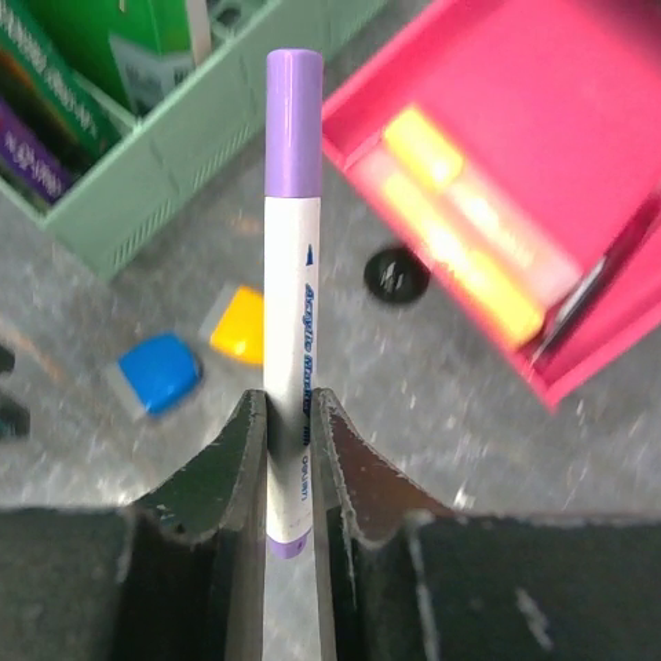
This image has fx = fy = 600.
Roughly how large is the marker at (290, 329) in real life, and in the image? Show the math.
Real span ≈ 12.5 cm
Edge pixels: (287, 558), (295, 50)
Apparent span = √((295 - 287)² + (558 - 50)²) = 508 px
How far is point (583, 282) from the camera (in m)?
0.259
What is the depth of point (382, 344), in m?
0.389
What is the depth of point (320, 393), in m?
0.138
